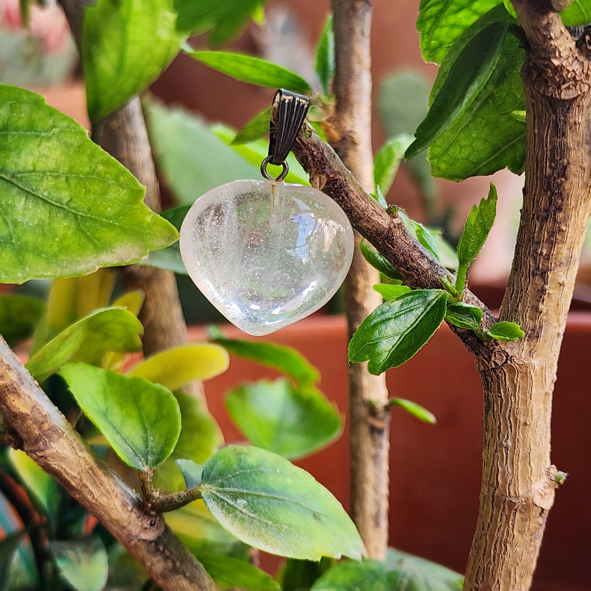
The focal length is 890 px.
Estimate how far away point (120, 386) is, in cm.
11.4
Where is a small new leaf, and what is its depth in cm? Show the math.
Location: (251, 70)
Opposite edges: (185, 50), (309, 86)
Size in pixels = sqrt((309 - 185)**2 + (86 - 50)**2) = 129 px
True size ~ 1.7 cm
Distance from the camera = focal length * true size / size in pixels = 890 * 1.7 / 129 = 11.7 cm
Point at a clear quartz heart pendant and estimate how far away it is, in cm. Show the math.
Location: (267, 241)
Opposite edges: (249, 333), (297, 95)
Size in pixels = sqrt((297 - 249)**2 + (333 - 95)**2) = 243 px
True size ~ 2.9 cm
Distance from the camera = focal length * true size / size in pixels = 890 * 2.9 / 243 = 10.6 cm
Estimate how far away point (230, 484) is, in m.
0.11
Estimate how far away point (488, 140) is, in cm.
11.1
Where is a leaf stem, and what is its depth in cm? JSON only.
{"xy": [175, 500], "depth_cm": 10.8}
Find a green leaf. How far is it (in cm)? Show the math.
Location: (485, 112)
Opposite edges: (470, 176), (499, 5)
Size in pixels = sqrt((499 - 470)**2 + (176 - 5)**2) = 173 px
True size ~ 2.2 cm
Distance from the camera = focal length * true size / size in pixels = 890 * 2.2 / 173 = 11.3 cm
